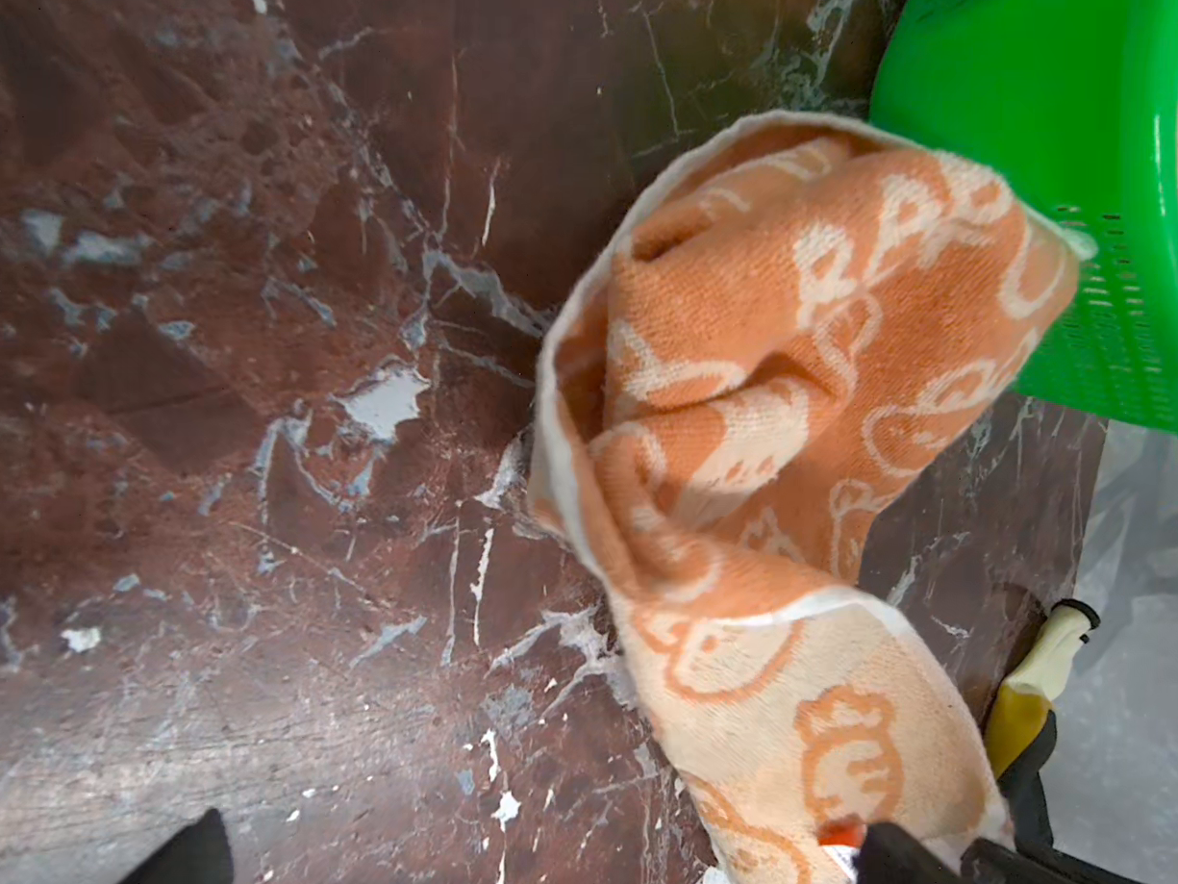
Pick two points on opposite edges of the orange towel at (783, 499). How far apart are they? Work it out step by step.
Physical span ~ 23.5 cm
Endpoints: (732, 881), (835, 118)
Span in pixels = sqrt((835 - 732)**2 + (881 - 118)**2) = 770 px
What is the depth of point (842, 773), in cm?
21.2
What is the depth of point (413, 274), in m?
0.16
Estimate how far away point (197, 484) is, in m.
0.14
